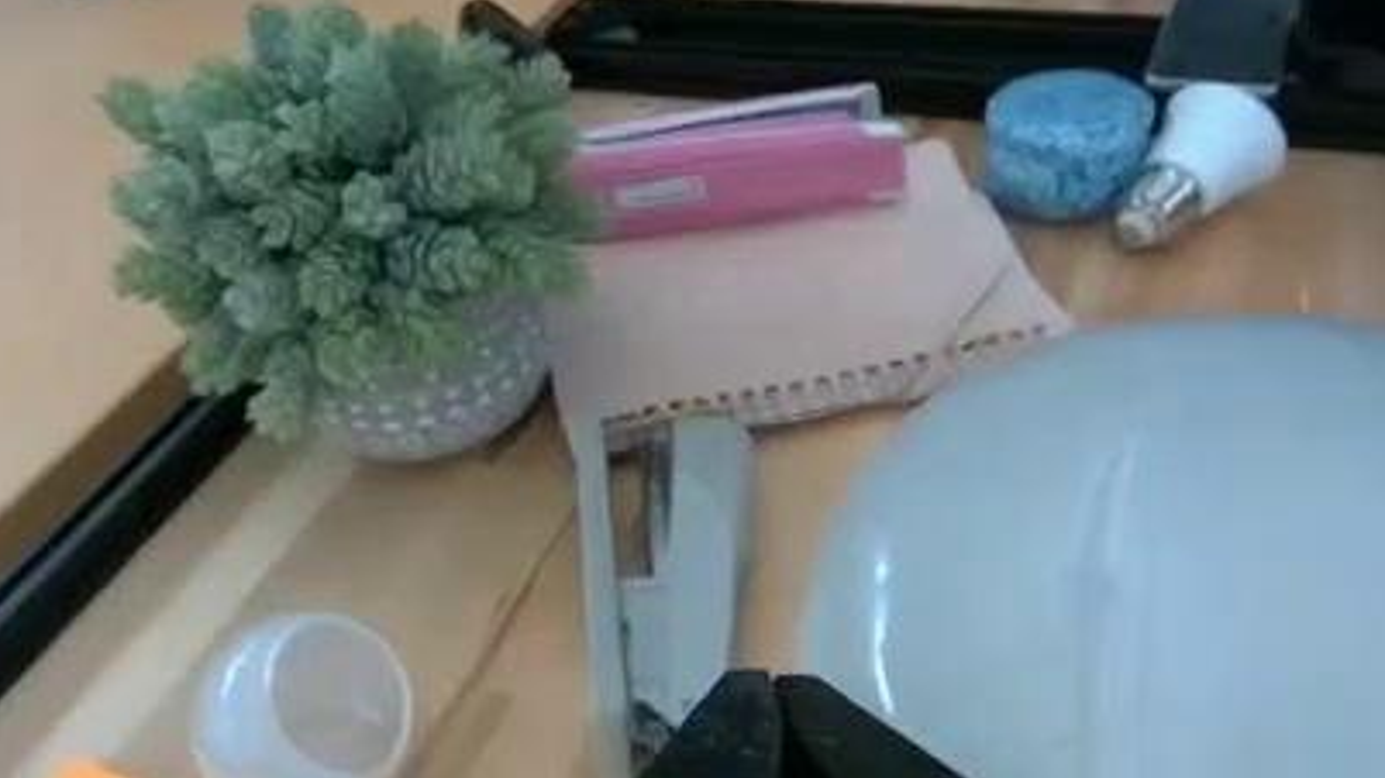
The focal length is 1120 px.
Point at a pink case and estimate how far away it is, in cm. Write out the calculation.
Position in the image: (739, 166)
Edges: (734, 127), (748, 226)
Size in pixels = √((748 − 734)² + (226 − 127)²) = 100 px
Real size ≈ 3.9 cm
Distance from the camera = focal length × real size / size in pixels = 1120 × 3.9 / 100 = 43.7 cm
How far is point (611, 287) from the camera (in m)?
0.430
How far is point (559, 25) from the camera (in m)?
0.581
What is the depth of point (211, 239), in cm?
30.6
